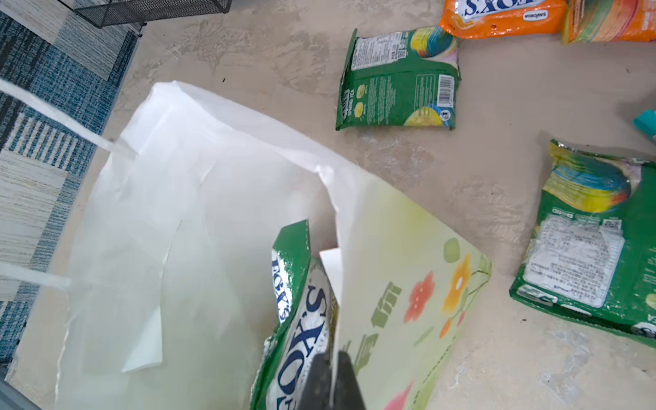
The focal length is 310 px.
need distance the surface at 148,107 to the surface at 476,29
37.1 cm

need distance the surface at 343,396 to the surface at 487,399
28.3 cm

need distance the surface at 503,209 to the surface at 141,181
32.4 cm

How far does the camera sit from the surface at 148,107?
16.3 cm

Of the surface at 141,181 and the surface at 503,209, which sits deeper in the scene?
The surface at 503,209

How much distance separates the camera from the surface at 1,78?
55.6 cm

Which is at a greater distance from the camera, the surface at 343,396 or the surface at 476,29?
The surface at 476,29

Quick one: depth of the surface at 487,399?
28.8 cm

